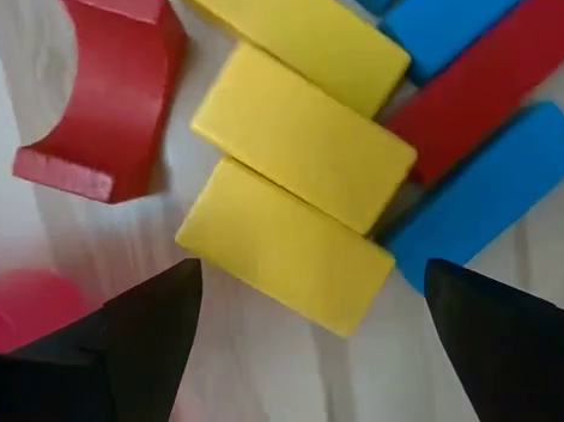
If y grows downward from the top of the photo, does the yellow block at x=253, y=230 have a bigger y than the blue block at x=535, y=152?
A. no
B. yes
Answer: B
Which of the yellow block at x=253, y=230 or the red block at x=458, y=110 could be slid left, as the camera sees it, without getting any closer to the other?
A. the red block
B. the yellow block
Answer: B
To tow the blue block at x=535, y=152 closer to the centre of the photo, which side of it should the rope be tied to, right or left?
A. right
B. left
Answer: B
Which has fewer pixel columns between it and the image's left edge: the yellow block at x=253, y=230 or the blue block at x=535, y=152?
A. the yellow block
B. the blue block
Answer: A
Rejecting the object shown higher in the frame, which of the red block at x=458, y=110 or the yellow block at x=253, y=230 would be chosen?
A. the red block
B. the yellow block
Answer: B
